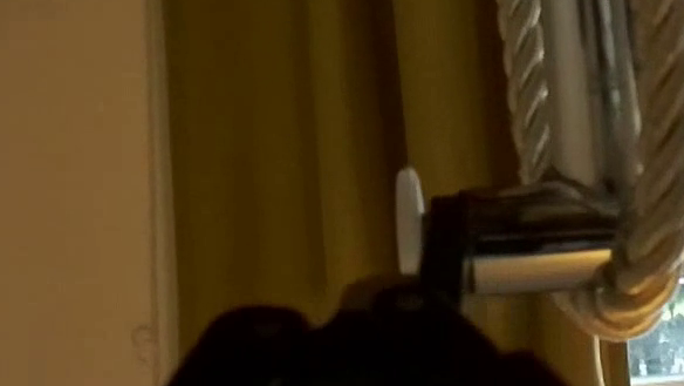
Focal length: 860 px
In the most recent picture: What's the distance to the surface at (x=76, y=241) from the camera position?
120.1 cm
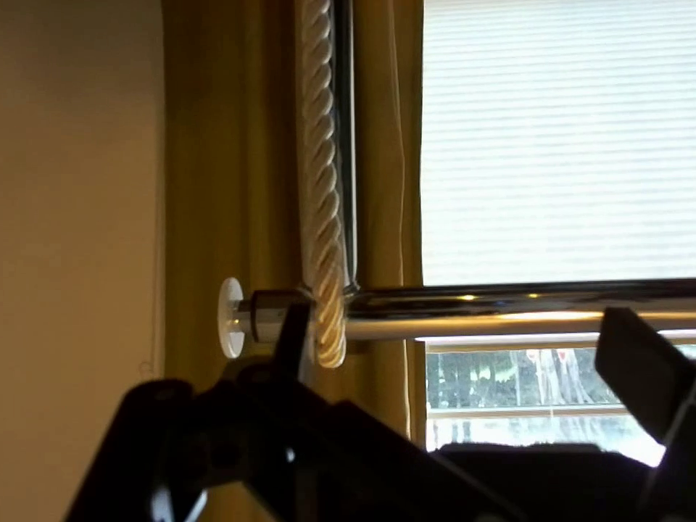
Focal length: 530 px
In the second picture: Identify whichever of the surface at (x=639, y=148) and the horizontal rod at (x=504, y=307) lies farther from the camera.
the surface at (x=639, y=148)
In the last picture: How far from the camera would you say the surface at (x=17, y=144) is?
123.8 cm
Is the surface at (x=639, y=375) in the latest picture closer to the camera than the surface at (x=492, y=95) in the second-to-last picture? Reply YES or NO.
YES
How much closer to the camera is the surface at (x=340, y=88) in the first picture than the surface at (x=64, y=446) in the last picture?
19.9 cm
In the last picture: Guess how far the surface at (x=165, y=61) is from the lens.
113.4 cm
